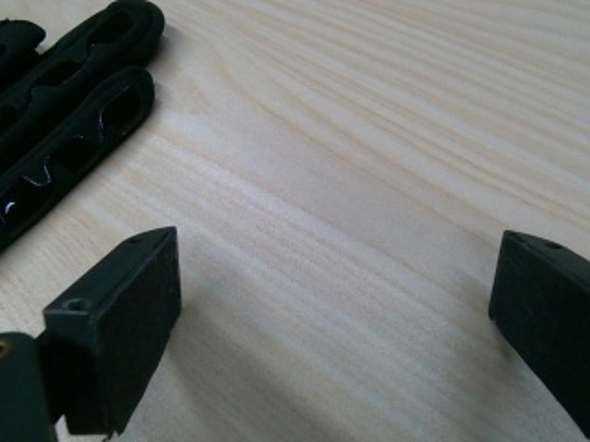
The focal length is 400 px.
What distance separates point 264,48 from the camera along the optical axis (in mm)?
152

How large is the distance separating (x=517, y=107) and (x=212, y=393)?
13.3 centimetres

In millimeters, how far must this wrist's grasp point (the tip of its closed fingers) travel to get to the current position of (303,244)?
7

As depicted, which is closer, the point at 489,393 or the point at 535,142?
the point at 489,393

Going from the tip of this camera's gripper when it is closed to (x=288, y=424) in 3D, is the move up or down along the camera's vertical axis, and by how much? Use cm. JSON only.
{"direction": "down", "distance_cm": 4.0}

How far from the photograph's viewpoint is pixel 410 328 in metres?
0.102

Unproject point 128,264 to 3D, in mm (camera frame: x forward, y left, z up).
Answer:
(71, 29, -8)

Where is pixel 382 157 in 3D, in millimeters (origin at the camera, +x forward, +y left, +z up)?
(128, -28, 20)

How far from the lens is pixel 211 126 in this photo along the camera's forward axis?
0.134 m

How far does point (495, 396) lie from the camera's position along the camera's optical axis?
94 mm

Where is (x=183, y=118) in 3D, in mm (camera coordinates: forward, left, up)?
(135, 38, 35)

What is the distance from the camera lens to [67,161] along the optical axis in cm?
12.0

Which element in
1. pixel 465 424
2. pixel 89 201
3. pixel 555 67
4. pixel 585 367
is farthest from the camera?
pixel 555 67

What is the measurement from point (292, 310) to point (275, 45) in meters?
0.104

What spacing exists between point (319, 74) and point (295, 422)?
11.4cm

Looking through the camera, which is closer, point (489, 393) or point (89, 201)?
point (489, 393)

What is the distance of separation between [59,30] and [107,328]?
14.8cm

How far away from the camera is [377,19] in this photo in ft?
0.530

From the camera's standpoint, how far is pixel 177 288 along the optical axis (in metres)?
0.096

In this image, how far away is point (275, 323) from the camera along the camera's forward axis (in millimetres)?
103

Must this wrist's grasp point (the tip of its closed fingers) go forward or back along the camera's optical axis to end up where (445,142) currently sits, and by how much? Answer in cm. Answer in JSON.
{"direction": "forward", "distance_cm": 1.9}

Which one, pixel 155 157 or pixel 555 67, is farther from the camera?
pixel 555 67

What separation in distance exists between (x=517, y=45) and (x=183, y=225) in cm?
14.3

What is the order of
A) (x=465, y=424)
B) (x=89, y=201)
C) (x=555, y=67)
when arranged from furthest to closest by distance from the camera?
(x=555, y=67), (x=89, y=201), (x=465, y=424)

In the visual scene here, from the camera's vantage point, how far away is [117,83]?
130mm

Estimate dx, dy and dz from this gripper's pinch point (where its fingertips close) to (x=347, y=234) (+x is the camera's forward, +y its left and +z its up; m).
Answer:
(0.002, -0.006, 0.002)

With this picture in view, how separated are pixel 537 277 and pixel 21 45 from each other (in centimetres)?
16.9
